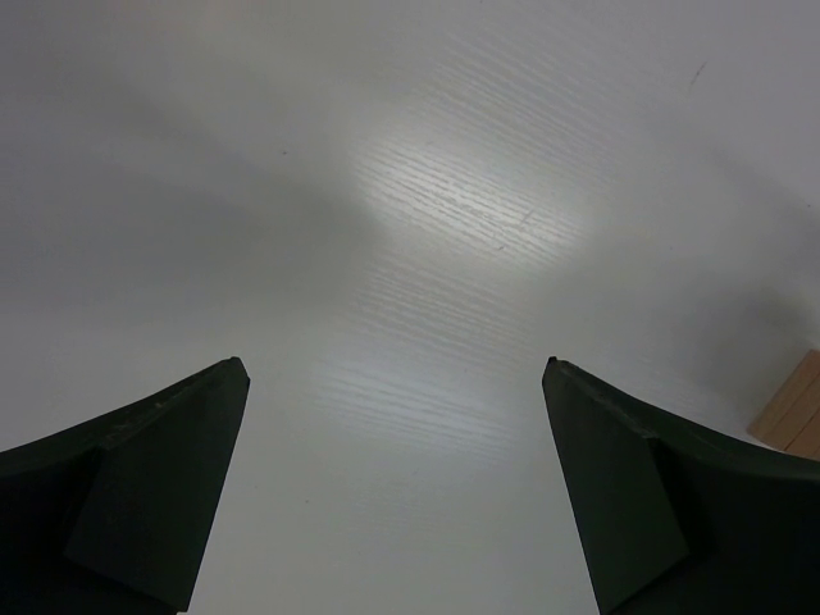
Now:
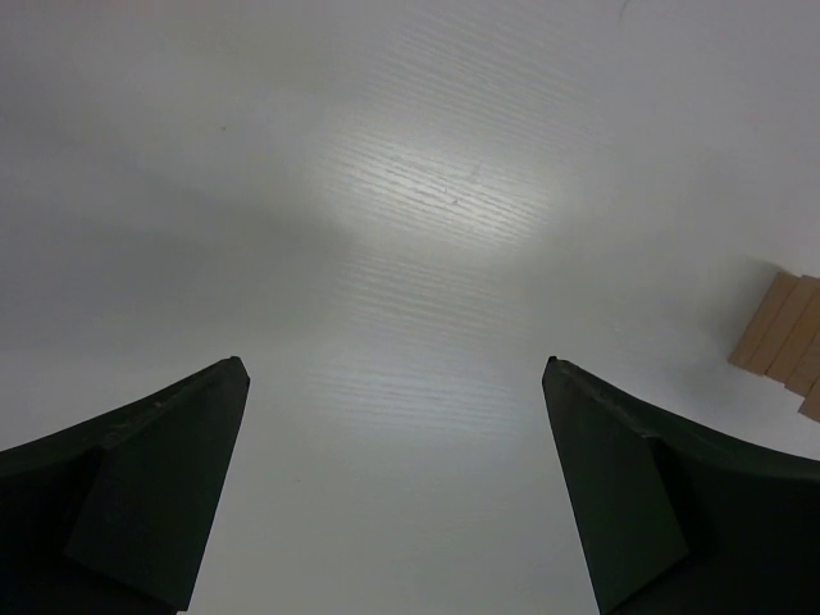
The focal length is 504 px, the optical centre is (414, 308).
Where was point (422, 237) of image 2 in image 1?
[452, 247]
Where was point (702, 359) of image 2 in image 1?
[718, 422]
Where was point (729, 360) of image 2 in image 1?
[748, 430]
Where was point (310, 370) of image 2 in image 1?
[313, 363]
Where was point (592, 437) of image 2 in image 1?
on the gripper
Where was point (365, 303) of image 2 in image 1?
[382, 304]
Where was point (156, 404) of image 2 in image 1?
on the gripper
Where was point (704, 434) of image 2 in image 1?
on the gripper
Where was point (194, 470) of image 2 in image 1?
on the gripper
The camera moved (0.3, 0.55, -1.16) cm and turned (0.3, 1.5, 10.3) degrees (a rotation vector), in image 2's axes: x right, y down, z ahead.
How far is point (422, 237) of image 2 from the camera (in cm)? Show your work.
In image 1: (452, 247)
Lens distortion: small
With the camera's turn undone = (452, 247) rotated by (-0.3, -1.5, -10.3) degrees = (428, 245)
Parallax in y = 245 − 237 = 8 px, too small to triangulate
Depth ≈ 26.6 cm
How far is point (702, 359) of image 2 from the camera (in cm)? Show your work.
In image 1: (718, 422)
Lens distortion: small
With the camera's turn undone = (718, 422) rotated by (-0.3, -1.5, -10.3) degrees = (716, 369)
Parallax in x = 716 − 702 = 14 px
Pixels from centre = 716 − 414 = 302 px
Depth = (focal length × move right − pixels from centre × move ahead) / parallax = (504 × 0.3 − 302 × (-1.16)) / 14 = (151.2 − (-350.32)) / 14 = 501.52 / 14 = 35.8 cm
